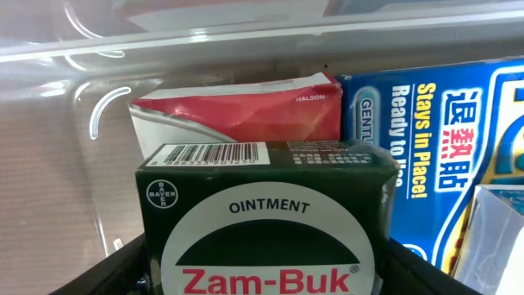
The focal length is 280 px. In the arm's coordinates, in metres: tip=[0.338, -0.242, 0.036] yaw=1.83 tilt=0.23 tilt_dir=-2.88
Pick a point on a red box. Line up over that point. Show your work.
Red box: at (237, 114)
Going straight down, the gripper lands at: (251, 243)
Offset right in the picture ≈ -0.006 m
Offset up in the picture ≈ 0.044 m
Picture right, in the arm's axes = (cos(yaw), sin(yaw)) = (cos(1.83), sin(1.83)) = (-0.256, 0.967)
Picture up, in the arm's axes = (-sin(yaw), cos(yaw)) = (-0.967, -0.256)
Move = offset right · picture right + offset up · picture up = -0.006 · (-0.256, 0.967) + 0.044 · (-0.967, -0.256) = (-0.041, -0.017) m
New position = tip + move = (0.338, -0.242) + (-0.041, -0.017) = (0.297, -0.259) m
Distance to move = √((-0.041)² + (-0.017)²) = 0.044 m
Lined up before the move (within 0.02 m)? 0.044 ≥ 0.02, so no
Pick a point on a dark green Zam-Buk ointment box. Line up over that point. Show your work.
Dark green Zam-Buk ointment box: at (266, 222)
Going straight down, the gripper lands at: (251, 243)
Offset right in the picture ≈ 0.002 m
Offset up in the picture ≈ 0.021 m
Picture right, in the arm's axes = (cos(yaw), sin(yaw)) = (cos(1.83), sin(1.83)) = (-0.256, 0.967)
Picture up, in the arm's axes = (-sin(yaw), cos(yaw)) = (-0.967, -0.256)
Move = offset right · picture right + offset up · picture up = 0.002 · (-0.256, 0.967) + 0.021 · (-0.967, -0.256) = (-0.021, -0.003) m
New position = tip + move = (0.338, -0.242) + (-0.021, -0.003) = (0.317, -0.245) m
Distance to move = √((-0.021)² + (-0.003)²) = 0.021 m
Lined up before the move (within 0.02 m)? 0.021 ≥ 0.02, so no
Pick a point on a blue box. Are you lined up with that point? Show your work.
Blue box: at (443, 162)
Going straight down, the gripper lands at: (251, 243)
Offset right in the picture ≈ 0.066 m
Offset up in the picture ≈ 0.028 m
Picture right, in the arm's axes = (cos(yaw), sin(yaw)) = (cos(1.83), sin(1.83)) = (-0.256, 0.967)
Picture up, in the arm's axes = (-sin(yaw), cos(yaw)) = (-0.967, -0.256)
Move = offset right · picture right + offset up · picture up = 0.066 · (-0.256, 0.967) + 0.028 · (-0.967, -0.256) = (-0.044, 0.057) m
New position = tip + move = (0.338, -0.242) + (-0.044, 0.057) = (0.294, -0.185) m
Distance to move = √((-0.044)² + 0.057²) = 0.072 m
Lined up (within 0.02 m)? 0.072 ≥ 0.02, so no
